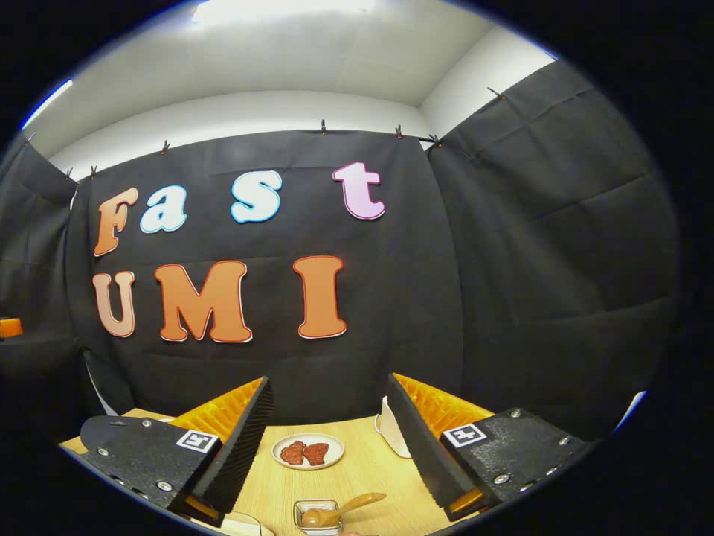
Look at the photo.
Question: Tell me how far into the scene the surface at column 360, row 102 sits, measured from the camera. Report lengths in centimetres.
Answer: Close to 144.5 centimetres.

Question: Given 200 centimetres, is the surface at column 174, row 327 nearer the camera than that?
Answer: yes

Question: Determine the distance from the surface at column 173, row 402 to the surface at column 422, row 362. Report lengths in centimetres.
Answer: Best guess: 102.2 centimetres.

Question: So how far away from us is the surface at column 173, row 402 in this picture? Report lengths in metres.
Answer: Around 0.587 metres.

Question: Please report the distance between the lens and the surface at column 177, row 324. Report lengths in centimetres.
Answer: That's 64.3 centimetres.

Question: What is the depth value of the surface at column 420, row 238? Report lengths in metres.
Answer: Its depth is about 0.919 metres.

